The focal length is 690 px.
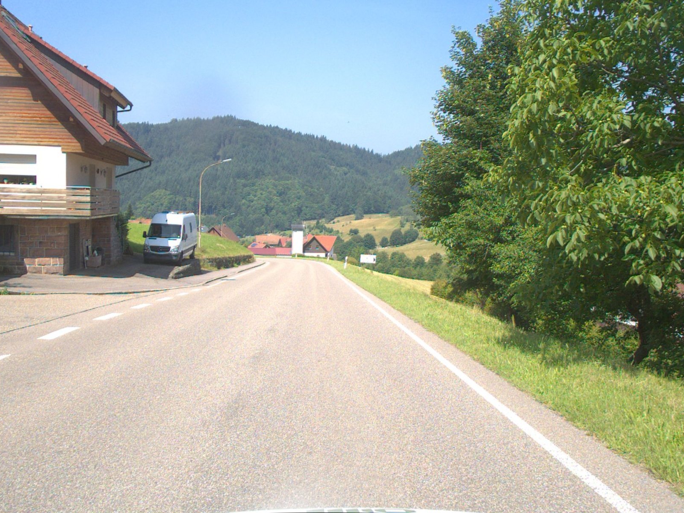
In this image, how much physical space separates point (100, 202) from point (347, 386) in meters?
26.6

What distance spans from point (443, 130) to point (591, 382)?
1885cm

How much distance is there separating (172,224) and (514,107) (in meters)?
30.2

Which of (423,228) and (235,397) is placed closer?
(235,397)

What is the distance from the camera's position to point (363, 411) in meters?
6.62

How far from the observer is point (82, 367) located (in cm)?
878

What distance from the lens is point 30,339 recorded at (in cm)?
1105

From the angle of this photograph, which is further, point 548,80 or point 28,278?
point 28,278

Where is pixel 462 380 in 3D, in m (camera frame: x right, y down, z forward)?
(1.46, 1.43, 8.43)

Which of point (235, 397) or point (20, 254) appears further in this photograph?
point (20, 254)

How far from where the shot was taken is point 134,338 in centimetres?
1148

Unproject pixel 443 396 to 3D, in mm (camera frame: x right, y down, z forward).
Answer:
(1089, 1433, 7449)

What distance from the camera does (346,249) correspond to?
54.5 meters

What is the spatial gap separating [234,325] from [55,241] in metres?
17.1

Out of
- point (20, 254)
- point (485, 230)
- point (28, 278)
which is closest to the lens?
point (485, 230)

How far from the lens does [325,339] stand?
11882 mm

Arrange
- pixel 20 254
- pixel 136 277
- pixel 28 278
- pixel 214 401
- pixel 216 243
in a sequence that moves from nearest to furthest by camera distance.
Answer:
pixel 214 401, pixel 28 278, pixel 20 254, pixel 136 277, pixel 216 243

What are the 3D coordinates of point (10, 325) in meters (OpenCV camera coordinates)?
(-6.05, 1.20, 12.45)

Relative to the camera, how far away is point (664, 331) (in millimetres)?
13357

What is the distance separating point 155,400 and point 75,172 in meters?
24.4

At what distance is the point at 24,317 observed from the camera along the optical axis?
13725 millimetres

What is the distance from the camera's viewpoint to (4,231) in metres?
27.7

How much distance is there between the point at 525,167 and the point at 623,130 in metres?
1.68
